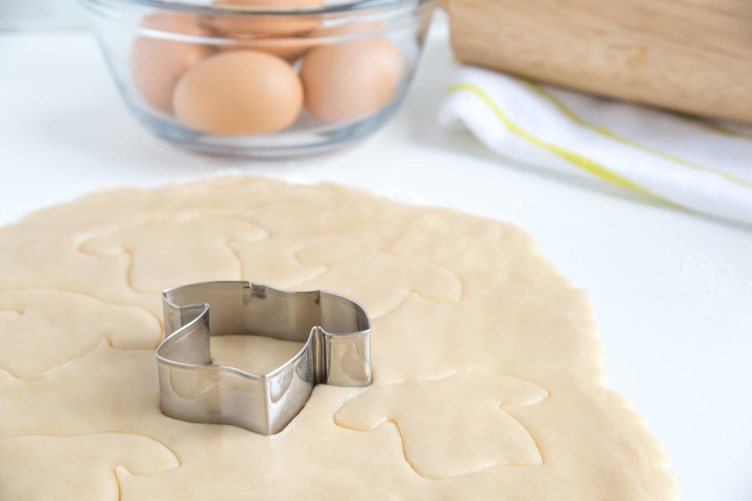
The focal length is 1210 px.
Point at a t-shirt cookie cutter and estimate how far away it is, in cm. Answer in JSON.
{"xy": [264, 317], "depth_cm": 41.8}
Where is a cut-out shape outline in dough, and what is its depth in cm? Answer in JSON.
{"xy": [437, 379], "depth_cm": 39.7}
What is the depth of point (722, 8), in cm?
52.6
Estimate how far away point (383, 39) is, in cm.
54.7
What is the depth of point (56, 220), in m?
0.488
